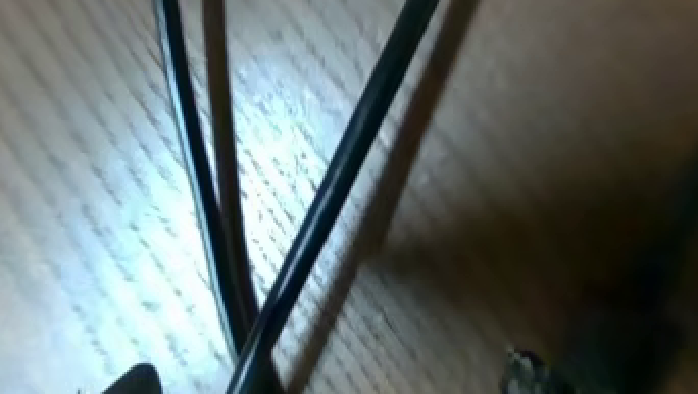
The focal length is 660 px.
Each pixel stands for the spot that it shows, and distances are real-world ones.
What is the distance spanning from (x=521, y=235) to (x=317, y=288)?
39 millimetres

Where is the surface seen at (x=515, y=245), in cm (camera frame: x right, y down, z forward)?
(2.8, 0.8, 11.3)

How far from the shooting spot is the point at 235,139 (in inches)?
4.85

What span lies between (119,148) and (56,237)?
0.028 m

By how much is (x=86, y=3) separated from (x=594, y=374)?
115 mm

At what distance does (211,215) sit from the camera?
0.418 feet

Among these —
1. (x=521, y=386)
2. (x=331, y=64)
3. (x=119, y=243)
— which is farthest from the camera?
(x=119, y=243)

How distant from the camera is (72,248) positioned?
0.140 m

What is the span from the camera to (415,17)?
0.351ft

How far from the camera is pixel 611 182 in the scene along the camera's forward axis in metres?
0.107

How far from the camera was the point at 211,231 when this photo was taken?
128mm

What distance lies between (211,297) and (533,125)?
0.070 metres

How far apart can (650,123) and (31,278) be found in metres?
0.128

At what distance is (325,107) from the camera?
11.7 cm

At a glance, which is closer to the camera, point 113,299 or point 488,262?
point 488,262

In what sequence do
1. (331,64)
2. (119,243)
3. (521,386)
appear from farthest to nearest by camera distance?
(119,243) > (331,64) > (521,386)

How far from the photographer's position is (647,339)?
0.111 metres

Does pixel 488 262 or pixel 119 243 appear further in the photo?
pixel 119 243

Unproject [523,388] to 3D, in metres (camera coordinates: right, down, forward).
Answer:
(0.024, 0.026, 0.093)

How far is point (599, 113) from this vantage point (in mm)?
105

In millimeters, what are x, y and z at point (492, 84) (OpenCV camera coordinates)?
(23, -18, 108)

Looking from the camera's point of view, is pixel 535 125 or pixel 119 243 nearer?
pixel 535 125

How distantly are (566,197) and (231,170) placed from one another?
60mm
